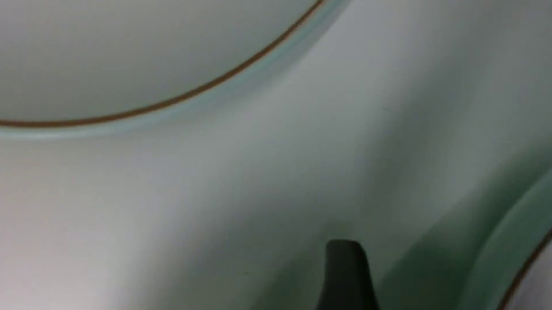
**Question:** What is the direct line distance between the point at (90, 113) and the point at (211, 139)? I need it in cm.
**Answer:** ~2.9 centimeters.

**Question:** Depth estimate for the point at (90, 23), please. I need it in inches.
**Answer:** ~4.5 inches.

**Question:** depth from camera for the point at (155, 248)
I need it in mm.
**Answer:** ~134 millimeters.

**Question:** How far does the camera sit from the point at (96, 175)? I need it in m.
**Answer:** ~0.129 meters.

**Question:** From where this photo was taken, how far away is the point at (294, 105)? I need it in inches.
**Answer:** ~5.0 inches.

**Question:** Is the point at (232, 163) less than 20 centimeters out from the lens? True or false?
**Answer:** True.

